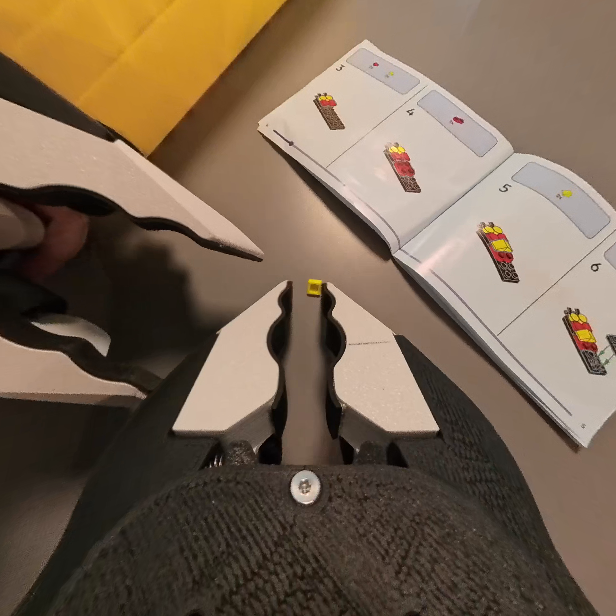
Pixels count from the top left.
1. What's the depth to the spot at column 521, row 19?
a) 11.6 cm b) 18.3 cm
b
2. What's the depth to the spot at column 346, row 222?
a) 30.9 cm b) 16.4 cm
b
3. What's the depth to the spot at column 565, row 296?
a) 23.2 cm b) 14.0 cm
b
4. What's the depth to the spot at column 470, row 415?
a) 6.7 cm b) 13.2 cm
a
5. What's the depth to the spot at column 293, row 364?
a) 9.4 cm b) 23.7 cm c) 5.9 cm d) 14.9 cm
d
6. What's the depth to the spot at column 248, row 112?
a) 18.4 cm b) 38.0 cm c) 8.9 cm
a
